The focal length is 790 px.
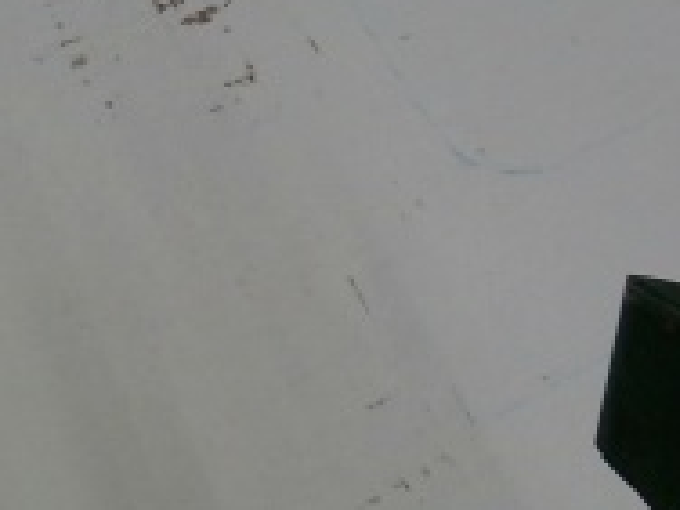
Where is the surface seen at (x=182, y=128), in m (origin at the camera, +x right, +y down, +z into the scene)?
(-0.061, -0.049, 0.298)

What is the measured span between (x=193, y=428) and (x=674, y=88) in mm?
249

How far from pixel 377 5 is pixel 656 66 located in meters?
0.12

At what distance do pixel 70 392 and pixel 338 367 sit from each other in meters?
0.09

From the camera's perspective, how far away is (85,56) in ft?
0.98

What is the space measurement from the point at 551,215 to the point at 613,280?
33 mm

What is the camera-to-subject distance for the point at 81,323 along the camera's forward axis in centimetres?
26.0

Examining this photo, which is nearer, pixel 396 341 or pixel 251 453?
pixel 251 453

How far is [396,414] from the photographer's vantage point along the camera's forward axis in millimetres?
279

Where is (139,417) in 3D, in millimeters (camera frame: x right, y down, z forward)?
(-67, 54, 254)

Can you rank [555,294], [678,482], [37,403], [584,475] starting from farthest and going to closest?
[555,294] > [584,475] > [37,403] > [678,482]

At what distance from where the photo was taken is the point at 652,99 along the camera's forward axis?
0.36 metres

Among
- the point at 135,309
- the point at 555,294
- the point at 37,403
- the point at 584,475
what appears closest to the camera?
the point at 37,403

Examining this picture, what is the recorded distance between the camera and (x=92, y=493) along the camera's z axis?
0.791 ft

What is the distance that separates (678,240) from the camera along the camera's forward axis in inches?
13.20

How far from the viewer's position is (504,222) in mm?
319

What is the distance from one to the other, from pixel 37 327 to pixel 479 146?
0.607ft

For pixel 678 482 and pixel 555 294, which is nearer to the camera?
pixel 678 482

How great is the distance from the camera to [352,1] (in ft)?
1.12

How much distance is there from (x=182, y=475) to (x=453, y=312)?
4.51 inches

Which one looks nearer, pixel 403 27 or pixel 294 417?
pixel 294 417

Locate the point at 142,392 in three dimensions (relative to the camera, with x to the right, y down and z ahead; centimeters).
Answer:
(-6.6, 4.6, 25.8)

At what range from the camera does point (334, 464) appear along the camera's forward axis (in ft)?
0.87
